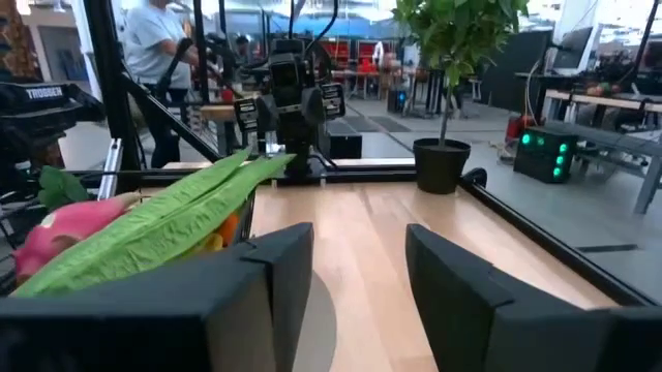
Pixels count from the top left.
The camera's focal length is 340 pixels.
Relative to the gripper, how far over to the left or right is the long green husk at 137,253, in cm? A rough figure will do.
left: 17
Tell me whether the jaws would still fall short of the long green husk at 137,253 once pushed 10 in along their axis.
No
